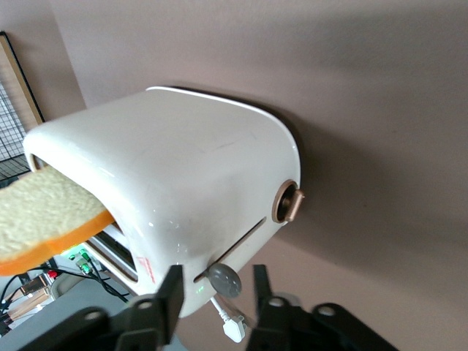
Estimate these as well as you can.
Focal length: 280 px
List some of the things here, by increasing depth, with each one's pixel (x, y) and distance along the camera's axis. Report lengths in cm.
- white toaster: [196, 181], 17.8 cm
- bread slice: [44, 213], 21.7 cm
- white power plug: [234, 327], 47.0 cm
- black wire basket: [14, 137], 73.2 cm

